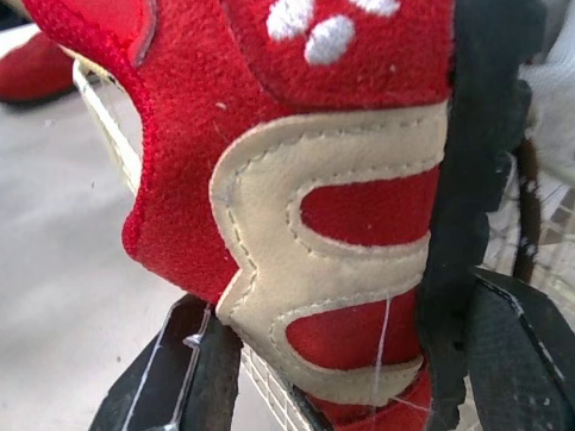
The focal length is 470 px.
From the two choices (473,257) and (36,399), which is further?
(36,399)

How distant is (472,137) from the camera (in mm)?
70

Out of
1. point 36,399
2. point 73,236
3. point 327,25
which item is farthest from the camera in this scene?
point 73,236

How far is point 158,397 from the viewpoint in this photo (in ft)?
0.213

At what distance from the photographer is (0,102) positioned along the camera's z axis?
45.0cm

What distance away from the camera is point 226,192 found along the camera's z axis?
2.78 inches

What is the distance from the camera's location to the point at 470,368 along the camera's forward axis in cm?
9.0

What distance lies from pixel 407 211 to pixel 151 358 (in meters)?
0.046

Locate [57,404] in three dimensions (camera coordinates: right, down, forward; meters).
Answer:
(-0.106, 0.087, 0.215)

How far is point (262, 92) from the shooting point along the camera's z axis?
0.064 metres

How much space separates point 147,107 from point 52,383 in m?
0.204

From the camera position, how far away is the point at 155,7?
0.213 feet

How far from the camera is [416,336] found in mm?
88

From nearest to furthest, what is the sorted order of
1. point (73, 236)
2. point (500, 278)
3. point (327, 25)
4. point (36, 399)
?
1. point (327, 25)
2. point (500, 278)
3. point (36, 399)
4. point (73, 236)

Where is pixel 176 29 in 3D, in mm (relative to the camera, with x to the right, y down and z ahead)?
(-15, -25, 65)

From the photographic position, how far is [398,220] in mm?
71

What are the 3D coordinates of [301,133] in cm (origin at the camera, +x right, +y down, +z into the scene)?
(0.2, -1.1, 6.6)

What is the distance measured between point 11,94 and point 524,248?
0.462m

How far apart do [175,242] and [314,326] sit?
1.08 inches

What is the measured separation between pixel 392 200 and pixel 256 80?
26mm

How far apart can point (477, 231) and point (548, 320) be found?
0.058 ft

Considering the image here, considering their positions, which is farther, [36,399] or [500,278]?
[36,399]
